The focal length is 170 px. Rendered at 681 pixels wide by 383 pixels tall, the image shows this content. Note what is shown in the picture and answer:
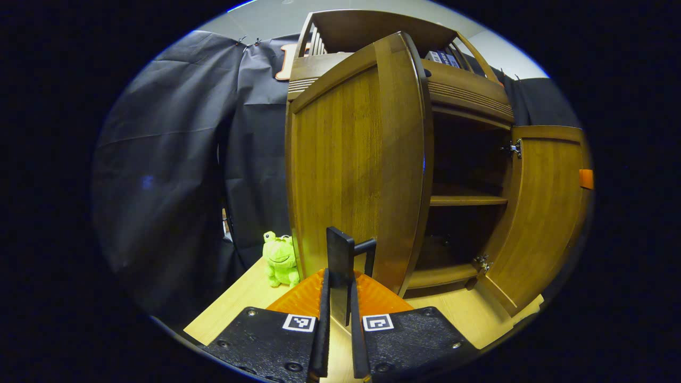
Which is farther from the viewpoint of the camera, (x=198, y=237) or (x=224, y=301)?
(x=198, y=237)

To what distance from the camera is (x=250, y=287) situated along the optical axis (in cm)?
42.7

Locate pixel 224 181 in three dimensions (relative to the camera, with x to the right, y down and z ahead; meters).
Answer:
(-0.457, -0.048, 0.561)

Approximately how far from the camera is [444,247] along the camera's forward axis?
532mm

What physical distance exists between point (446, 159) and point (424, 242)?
37.3cm

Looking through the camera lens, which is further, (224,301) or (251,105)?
(251,105)

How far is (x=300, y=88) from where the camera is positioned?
0.856 ft

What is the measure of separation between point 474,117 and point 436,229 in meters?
0.553

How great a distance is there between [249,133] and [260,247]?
58.5cm

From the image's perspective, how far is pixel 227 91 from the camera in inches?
18.00

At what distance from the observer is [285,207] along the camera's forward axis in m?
0.706

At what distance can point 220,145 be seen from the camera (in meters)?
0.506

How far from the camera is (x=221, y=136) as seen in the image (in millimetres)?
488

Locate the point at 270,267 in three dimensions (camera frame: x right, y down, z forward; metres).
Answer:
(-0.220, 0.272, 0.460)

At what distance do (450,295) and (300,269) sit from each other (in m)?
0.474

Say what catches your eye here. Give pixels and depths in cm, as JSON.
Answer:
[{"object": "light wood floor board", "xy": [239, 303], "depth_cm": 33.6}, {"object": "green plush frog", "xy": [281, 259], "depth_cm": 43.3}]

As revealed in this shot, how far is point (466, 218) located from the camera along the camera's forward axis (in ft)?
1.599

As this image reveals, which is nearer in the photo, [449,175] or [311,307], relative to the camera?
[311,307]
